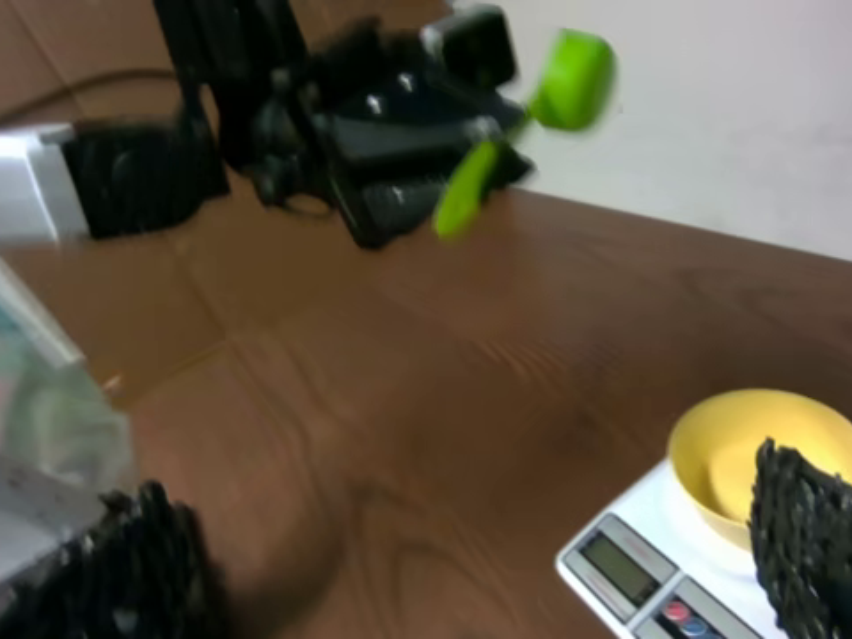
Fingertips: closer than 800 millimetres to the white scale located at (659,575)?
Yes

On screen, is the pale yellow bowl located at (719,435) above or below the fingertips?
Above

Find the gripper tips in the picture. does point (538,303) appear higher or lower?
Higher

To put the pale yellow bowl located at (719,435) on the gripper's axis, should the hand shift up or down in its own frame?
Down

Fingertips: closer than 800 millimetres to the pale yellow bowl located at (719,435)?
Yes

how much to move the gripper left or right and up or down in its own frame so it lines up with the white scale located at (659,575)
Right 147 millimetres and down 261 millimetres

